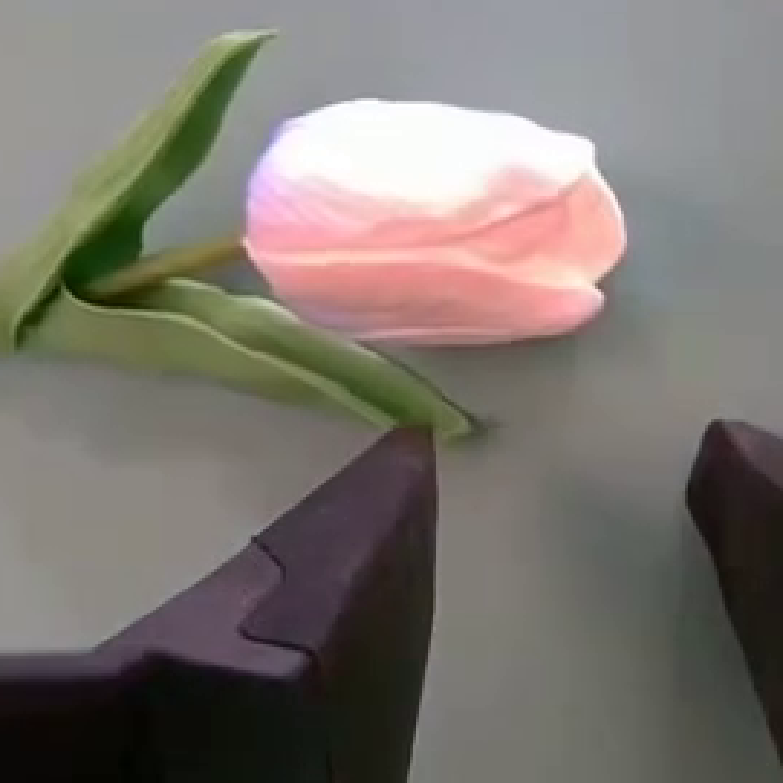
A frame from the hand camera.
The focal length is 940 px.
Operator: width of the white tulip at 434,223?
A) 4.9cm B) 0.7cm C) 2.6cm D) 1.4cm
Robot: C) 2.6cm
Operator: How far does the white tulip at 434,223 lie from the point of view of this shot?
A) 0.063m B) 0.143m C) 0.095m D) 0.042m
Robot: C) 0.095m
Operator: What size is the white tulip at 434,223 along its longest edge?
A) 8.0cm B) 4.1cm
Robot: B) 4.1cm
